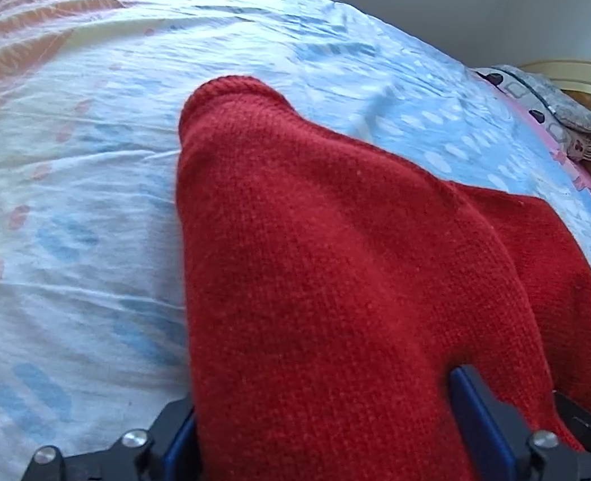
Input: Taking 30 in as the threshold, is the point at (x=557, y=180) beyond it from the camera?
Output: no
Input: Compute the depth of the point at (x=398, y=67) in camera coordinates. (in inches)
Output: 21.0 in
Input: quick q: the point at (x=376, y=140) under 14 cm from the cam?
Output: no
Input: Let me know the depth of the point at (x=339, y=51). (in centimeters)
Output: 44.6 cm
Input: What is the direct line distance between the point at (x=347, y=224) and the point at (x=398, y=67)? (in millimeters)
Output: 546 mm
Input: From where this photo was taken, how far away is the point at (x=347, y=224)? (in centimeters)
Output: 10.6 cm
